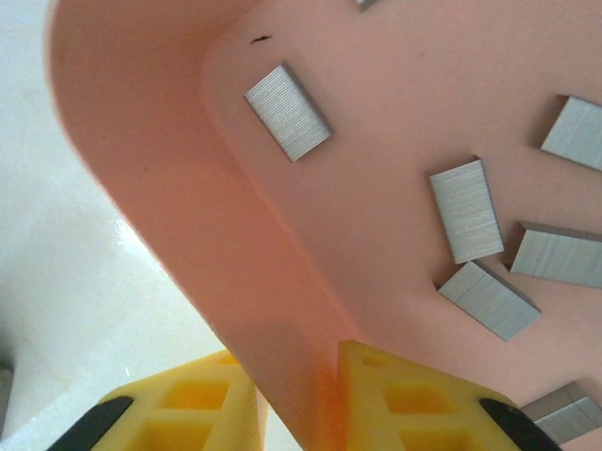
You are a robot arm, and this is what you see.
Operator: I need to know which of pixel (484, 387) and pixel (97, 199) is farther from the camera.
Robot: Pixel (97, 199)
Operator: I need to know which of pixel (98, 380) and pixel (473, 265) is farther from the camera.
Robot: Pixel (98, 380)
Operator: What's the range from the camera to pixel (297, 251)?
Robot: 10.5 centimetres
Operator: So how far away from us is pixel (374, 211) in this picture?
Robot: 9.8 centimetres
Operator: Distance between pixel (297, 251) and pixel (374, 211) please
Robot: 2.4 centimetres
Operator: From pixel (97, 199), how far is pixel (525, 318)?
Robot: 12.6 centimetres
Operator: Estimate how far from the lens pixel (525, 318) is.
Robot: 9.9 centimetres
